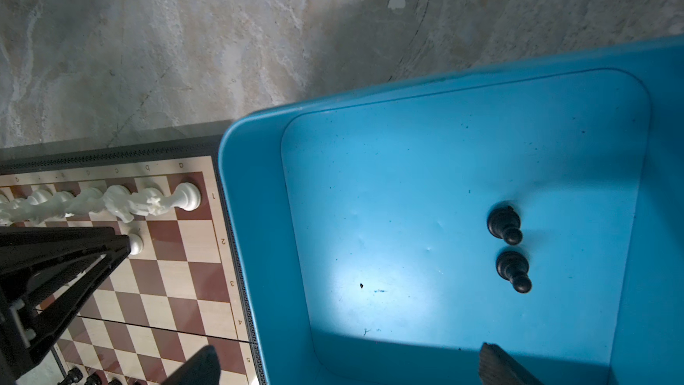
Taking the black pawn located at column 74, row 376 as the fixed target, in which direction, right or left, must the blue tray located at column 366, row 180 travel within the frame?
left
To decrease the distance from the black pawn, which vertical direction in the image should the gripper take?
down
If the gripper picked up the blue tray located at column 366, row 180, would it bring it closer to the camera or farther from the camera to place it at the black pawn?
farther
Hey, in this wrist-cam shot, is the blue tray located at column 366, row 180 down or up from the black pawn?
up
